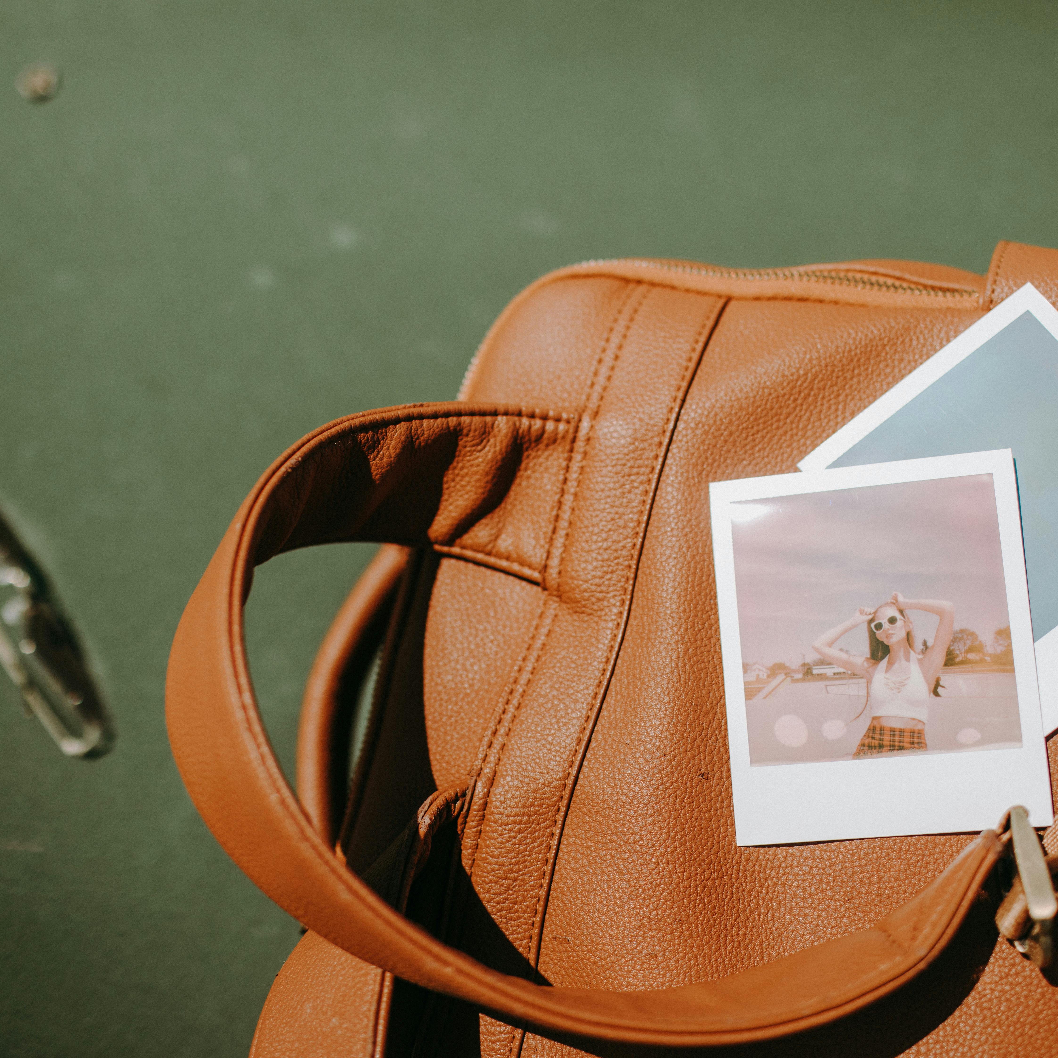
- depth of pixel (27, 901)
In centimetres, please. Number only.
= 47.1
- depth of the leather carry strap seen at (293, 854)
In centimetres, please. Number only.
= 23.6
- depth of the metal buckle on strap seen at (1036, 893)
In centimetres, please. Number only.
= 26.2
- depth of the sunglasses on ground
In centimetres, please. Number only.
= 48.0
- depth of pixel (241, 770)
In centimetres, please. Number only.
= 24.0
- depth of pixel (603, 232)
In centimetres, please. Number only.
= 52.2
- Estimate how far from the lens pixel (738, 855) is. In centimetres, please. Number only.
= 29.4
